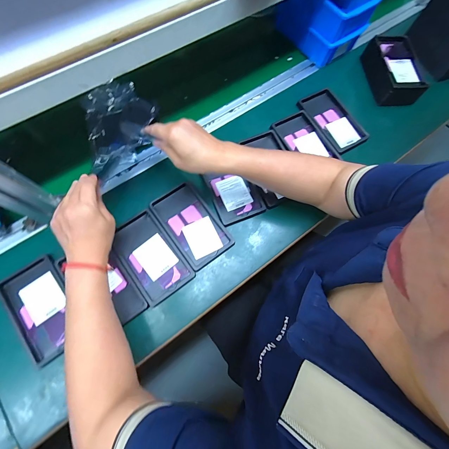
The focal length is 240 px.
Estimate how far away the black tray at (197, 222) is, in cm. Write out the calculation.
Edges: (169, 192), (216, 257)
Real size ≈ 15.5 cm
Apparent size = √((216 − 169)² + (257 − 192)²) = 80 px
Distance from the camera = focal length × real size ÷ apparent size = 240 × 15.5 ÷ 80 = 46.5 cm
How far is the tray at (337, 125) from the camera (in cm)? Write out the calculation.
Edges: (311, 95), (355, 146)
Real size ≈ 15.7 cm
Apparent size = √((355 − 311)² + (146 − 95)²) = 67 px
Distance from the camera = focal length × real size ÷ apparent size = 240 × 15.7 ÷ 67 = 56.2 cm
